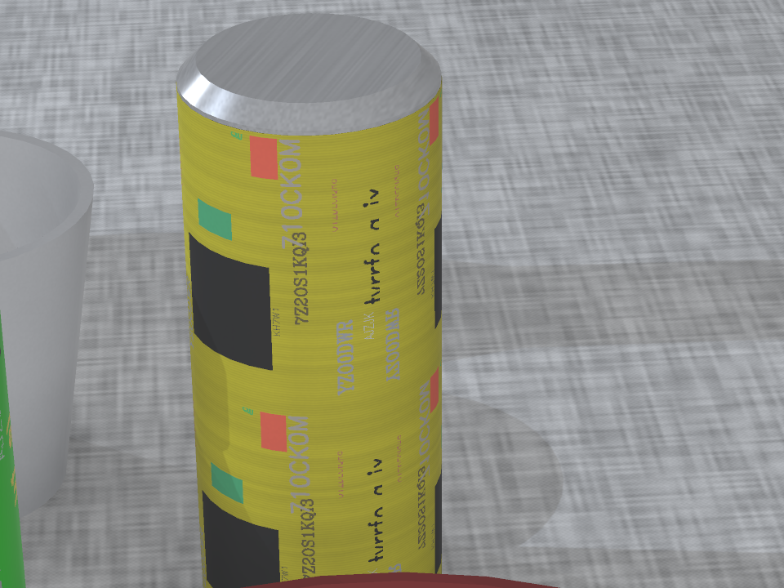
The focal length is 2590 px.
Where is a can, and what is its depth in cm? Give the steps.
Pixel: (314, 298)
Endpoints: (187, 305), (441, 291)
Size in pixels = sqrt((441 - 187)**2 + (305 - 291)**2) = 254 px
Physical size ~ 5.2 cm
Depth = focal length * physical size / size in pixels = 2590 * 5.2 / 254 = 53.0 cm
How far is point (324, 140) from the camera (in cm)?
49.5
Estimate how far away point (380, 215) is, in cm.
50.7
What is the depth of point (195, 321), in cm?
53.2
